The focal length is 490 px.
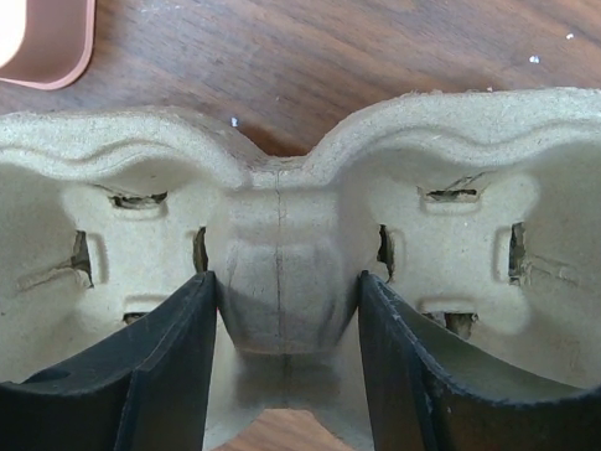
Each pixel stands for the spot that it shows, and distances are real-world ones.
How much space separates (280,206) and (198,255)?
5.2 centimetres

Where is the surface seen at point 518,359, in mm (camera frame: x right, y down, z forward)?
(73, 45, 164)

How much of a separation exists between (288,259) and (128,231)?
0.07m

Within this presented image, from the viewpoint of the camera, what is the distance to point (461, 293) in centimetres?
17.0

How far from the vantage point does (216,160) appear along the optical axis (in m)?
0.13

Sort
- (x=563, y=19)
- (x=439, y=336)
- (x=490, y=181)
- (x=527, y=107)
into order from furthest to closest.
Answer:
(x=563, y=19) > (x=490, y=181) > (x=527, y=107) > (x=439, y=336)

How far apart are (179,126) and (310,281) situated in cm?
5.3

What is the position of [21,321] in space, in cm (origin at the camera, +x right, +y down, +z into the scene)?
(-9.1, 3.1, 15.6)

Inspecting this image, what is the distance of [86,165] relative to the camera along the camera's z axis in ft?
0.43

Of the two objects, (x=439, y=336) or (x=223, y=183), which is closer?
(x=439, y=336)

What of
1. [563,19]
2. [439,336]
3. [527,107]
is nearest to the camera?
[439,336]

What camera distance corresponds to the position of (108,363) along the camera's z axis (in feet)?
0.26

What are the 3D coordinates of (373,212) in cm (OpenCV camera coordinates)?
(2.4, -0.4, 16.1)

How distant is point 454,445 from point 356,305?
8.3 centimetres

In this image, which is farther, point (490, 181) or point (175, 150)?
point (490, 181)

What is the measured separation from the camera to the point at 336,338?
0.14m

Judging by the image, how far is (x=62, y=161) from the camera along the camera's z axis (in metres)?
0.13

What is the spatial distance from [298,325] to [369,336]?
0.02m

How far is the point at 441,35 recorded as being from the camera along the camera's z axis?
0.18 meters

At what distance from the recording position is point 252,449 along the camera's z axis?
23.5 centimetres

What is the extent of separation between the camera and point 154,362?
0.08 m

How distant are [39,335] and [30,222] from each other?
0.126 ft

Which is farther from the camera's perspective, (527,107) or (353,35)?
(353,35)
